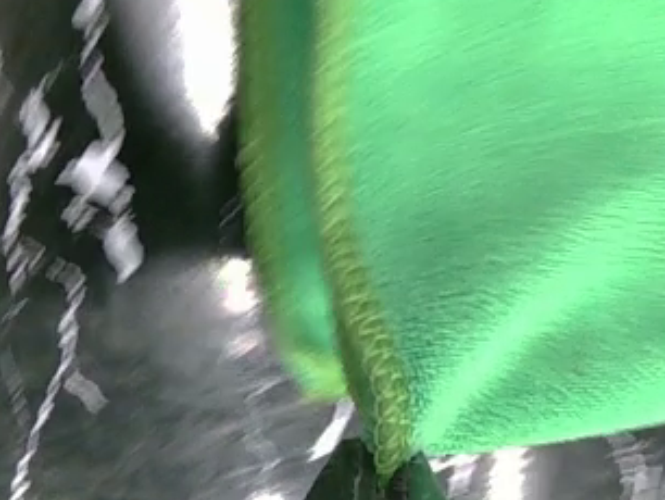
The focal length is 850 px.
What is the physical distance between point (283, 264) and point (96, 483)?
0.226ft

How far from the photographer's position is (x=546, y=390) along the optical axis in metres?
0.16

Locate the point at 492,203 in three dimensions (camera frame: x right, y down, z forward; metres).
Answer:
(0.030, -0.009, 0.159)

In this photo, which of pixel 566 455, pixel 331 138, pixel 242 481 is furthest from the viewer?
pixel 566 455

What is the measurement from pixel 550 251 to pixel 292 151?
52 mm

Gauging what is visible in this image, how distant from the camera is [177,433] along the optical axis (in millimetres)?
196

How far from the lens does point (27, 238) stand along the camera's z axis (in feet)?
0.56

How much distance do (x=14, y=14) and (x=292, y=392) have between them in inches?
3.84

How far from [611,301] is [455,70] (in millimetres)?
53

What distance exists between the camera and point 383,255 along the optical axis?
152 millimetres

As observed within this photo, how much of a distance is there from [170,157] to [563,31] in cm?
7.9

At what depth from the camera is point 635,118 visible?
6.52 inches

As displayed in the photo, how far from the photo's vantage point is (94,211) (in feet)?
0.56

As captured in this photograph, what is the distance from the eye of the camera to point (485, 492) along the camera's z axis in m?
0.23

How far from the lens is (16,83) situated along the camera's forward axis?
6.27 inches

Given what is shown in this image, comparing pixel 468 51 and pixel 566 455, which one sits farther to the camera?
pixel 566 455

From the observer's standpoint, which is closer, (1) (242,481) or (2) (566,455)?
(1) (242,481)

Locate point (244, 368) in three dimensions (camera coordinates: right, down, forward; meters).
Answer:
(-0.020, 0.027, 0.194)

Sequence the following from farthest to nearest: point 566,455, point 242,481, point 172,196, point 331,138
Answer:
point 566,455, point 242,481, point 172,196, point 331,138

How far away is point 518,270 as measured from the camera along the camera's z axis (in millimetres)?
159

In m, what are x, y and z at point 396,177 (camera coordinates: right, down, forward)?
(0.012, -0.013, 0.156)

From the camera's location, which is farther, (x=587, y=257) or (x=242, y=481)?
(x=242, y=481)
